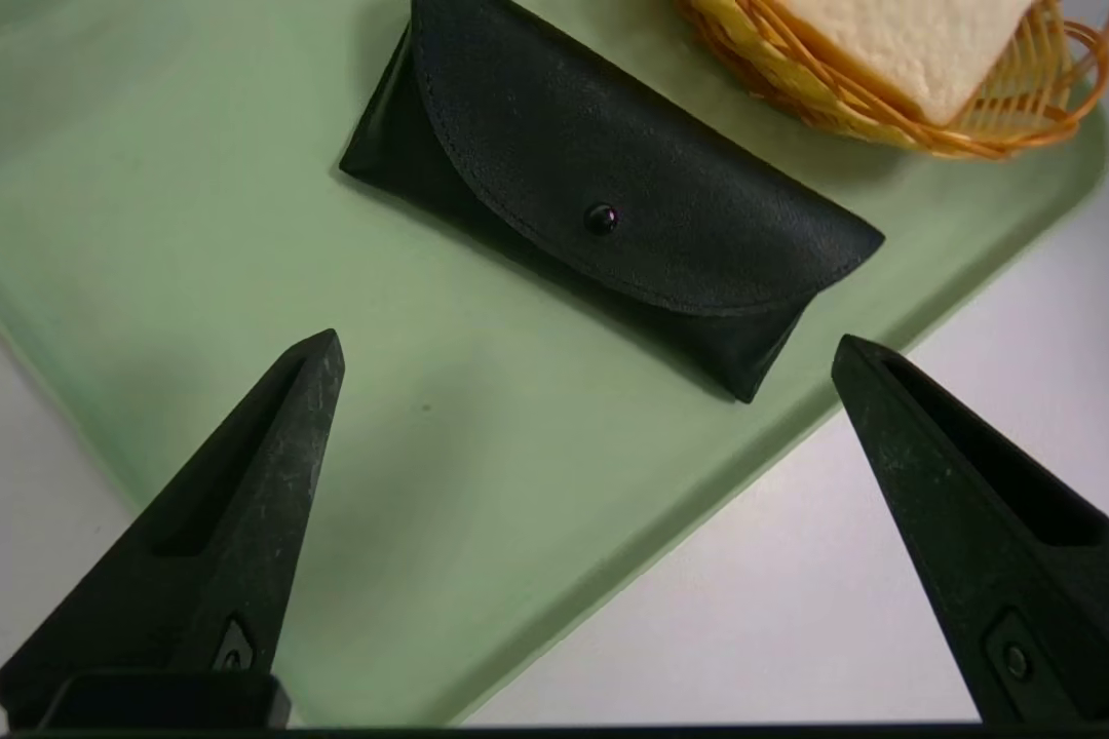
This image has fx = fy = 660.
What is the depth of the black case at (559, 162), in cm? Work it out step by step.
Real span ≈ 15.5 cm
Edge pixels: (389, 64), (806, 305)
Span in the image = √((806 - 389)² + (305 - 64)²) = 482 px
Depth = focal length × real span / span in the image = 660 × 15.5 / 482 = 21.2 cm
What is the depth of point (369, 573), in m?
0.219
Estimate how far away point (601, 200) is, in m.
0.206
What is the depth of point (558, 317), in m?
0.236
